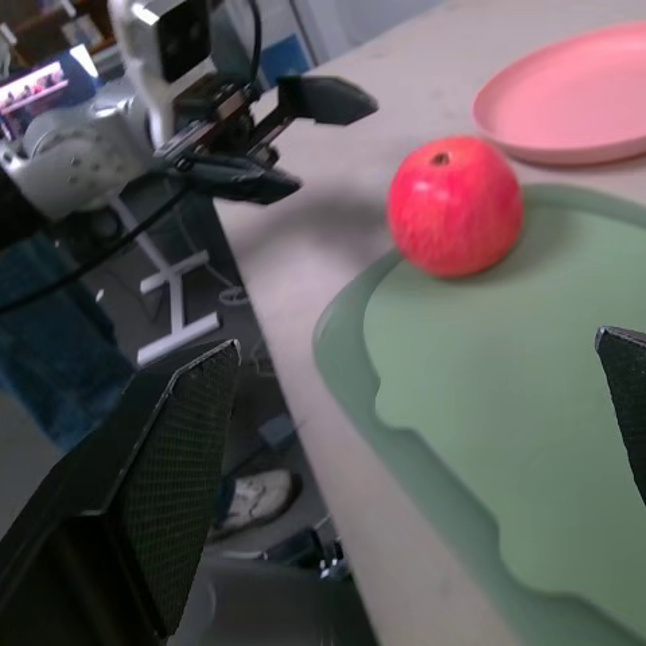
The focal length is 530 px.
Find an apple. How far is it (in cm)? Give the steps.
Pixel: (454, 198)
Edges: (443, 138), (465, 275)
Apparent size = sqrt((465 - 443)**2 + (275 - 138)**2) = 139 px
True size ~ 7.8 cm
Depth = focal length * true size / apparent size = 530 * 7.8 / 139 = 29.7 cm
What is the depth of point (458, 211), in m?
0.273
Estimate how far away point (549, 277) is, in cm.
28.9
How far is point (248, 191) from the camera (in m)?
0.332
